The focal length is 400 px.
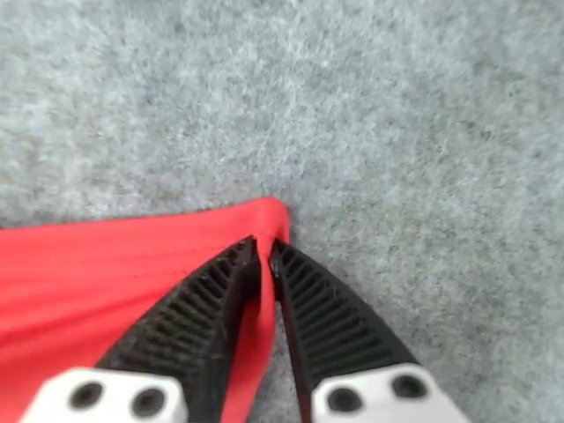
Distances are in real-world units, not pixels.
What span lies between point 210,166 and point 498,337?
0.11 metres

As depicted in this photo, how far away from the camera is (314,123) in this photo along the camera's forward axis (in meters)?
0.12

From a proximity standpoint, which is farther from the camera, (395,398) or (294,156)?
(294,156)

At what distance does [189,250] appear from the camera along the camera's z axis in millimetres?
123

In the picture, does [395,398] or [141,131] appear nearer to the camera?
[395,398]

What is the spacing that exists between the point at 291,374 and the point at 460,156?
0.09 meters

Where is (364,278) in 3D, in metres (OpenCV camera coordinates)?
(0.028, 0.024, 0.131)

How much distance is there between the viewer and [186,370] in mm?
79

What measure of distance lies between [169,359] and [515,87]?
0.415 feet

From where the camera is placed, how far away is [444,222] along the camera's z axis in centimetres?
13.1

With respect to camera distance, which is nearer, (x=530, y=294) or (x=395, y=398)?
(x=395, y=398)

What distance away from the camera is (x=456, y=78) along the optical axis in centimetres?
12.4

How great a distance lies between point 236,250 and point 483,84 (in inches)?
3.62

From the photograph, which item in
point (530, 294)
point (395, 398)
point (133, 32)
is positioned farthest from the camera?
point (530, 294)

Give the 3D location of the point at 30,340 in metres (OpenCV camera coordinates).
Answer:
(-0.073, 0.040, 0.118)

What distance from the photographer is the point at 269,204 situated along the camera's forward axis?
122 mm

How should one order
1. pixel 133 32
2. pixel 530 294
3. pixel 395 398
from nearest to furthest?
pixel 395 398 → pixel 133 32 → pixel 530 294

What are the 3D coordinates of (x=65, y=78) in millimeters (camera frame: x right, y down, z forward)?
(-59, -35, 112)

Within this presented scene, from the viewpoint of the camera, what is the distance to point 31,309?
0.12 meters

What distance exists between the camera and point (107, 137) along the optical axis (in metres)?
0.12

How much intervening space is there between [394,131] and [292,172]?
1.35 inches

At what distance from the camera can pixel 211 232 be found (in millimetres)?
124

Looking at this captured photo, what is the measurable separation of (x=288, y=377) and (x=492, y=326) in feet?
0.24
